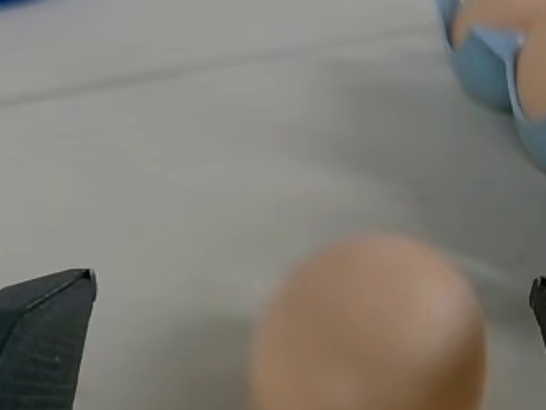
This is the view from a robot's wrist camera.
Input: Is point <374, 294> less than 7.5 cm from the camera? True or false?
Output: false
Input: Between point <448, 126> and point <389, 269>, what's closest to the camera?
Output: point <389, 269>
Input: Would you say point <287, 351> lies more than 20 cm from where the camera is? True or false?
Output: false
